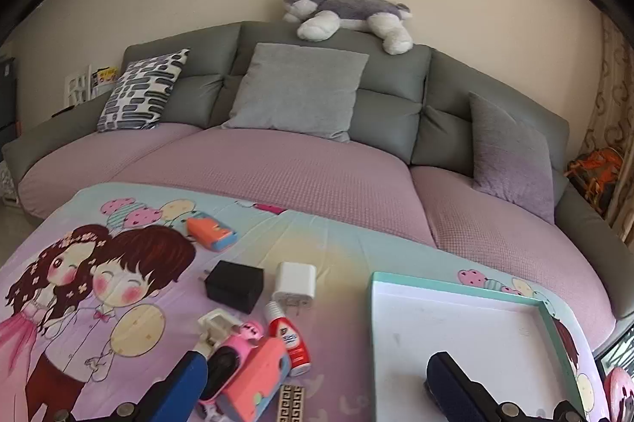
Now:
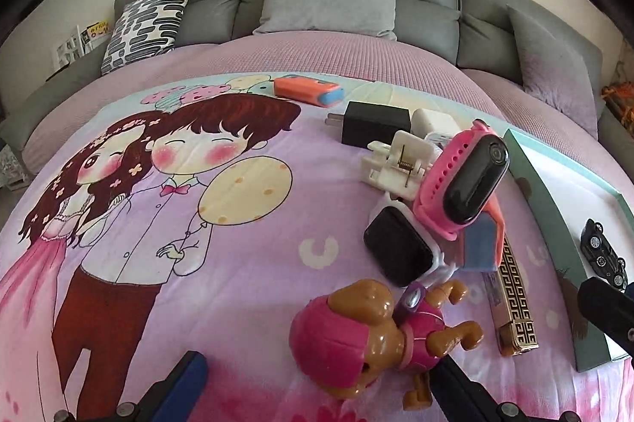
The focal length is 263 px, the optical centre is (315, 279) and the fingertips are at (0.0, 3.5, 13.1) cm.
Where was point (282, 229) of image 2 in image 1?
[148, 366]
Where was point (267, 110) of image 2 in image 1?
[170, 256]
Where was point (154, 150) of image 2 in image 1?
[94, 275]
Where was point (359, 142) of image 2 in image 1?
[218, 299]
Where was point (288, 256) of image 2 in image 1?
[146, 385]
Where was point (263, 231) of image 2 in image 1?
[138, 365]
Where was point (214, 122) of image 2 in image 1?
[135, 261]
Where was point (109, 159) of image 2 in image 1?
[68, 269]
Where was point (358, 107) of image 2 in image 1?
[221, 269]
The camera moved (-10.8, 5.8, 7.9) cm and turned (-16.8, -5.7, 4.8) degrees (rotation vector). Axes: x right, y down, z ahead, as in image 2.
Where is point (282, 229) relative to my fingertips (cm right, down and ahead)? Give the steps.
Same point in image 1: (148, 366)
Lens distortion: too large to triangulate
Depth ≈ 14.6 cm
Right of the camera = (x - centre x) × depth / focal length = (282 - 315) × 14.6 / 263 = -1.8 cm
Down from the camera = (y - centre y) × depth / focal length = (229 - 279) × 14.6 / 263 = -2.8 cm
From the fingertips = (right, down, depth) - fingertips = (-1.8, -2.8, 14.6) - (0.0, 3.5, 13.1) = (-1.8, -6.3, 1.5) cm
Between the fingers? no
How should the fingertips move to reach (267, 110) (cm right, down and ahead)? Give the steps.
Same point in image 1: (170, 256)
Lens distortion: too large to triangulate
Depth ≈ 20.9 cm
Right of the camera ≈ -4.6 cm
Down from the camera ≈ -16.0 cm
From the fingertips = (right, down, depth) - fingertips = (-4.6, -16.0, 20.9) - (0.0, 3.5, 13.1) = (-4.6, -19.5, 7.8) cm
Between the fingers? no
